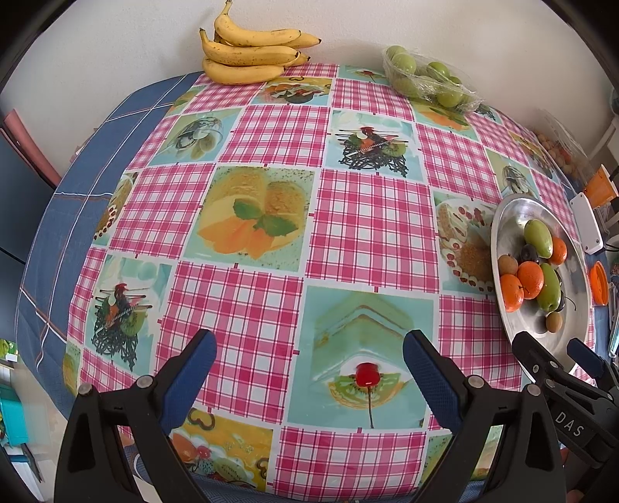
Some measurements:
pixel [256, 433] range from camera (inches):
6.0
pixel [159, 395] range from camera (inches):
2.3
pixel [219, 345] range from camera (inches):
7.1
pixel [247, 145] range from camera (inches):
10.3
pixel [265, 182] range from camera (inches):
9.3
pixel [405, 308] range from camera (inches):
7.4
